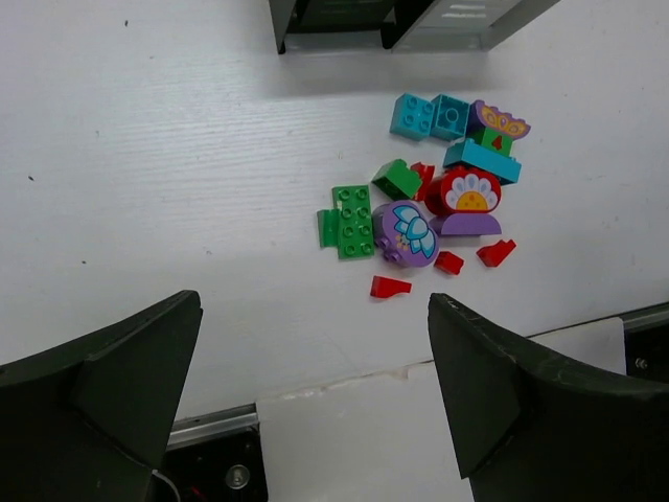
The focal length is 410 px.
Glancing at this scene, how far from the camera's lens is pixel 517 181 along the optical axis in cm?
38.5

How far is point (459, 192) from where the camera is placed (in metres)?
0.367

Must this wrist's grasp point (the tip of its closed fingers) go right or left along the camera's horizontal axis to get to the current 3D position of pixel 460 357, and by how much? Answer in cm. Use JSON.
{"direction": "right", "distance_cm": 4.2}

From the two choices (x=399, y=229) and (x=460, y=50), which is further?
(x=460, y=50)

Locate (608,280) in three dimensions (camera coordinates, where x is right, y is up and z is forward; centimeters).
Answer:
(31.7, -2.9, 45.6)

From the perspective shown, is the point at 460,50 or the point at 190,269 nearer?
the point at 190,269

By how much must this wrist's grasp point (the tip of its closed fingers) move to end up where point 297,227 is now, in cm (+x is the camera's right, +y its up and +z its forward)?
(-2.0, 4.1, 21.1)

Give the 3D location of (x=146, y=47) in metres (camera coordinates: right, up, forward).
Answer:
(-0.144, 0.166, 0.326)

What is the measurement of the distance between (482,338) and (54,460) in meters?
0.092

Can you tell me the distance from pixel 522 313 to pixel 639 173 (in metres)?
0.223

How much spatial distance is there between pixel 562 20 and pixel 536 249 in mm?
247

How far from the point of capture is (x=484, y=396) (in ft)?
0.312

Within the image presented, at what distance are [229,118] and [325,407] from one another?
264 millimetres

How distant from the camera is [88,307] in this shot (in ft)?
1.041

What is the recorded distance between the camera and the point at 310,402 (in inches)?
14.26

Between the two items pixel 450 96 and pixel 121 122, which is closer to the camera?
pixel 121 122

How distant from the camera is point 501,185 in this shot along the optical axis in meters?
0.402

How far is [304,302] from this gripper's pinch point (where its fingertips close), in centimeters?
21.6

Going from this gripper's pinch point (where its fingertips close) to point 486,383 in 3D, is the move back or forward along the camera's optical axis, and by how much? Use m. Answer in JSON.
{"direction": "back", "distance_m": 0.056}

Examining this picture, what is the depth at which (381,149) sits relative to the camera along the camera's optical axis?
0.380 m

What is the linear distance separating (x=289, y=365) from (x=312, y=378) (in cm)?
2.4

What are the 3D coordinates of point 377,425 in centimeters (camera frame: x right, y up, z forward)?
(4.7, -15.8, 37.9)

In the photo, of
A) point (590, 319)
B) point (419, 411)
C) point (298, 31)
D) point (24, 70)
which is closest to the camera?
point (24, 70)

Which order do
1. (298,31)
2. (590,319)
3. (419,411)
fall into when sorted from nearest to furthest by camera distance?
(298,31) → (419,411) → (590,319)

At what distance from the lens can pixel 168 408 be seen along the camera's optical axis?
0.123 metres

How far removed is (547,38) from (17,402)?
1.724 feet

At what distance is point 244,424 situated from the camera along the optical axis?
34.7cm
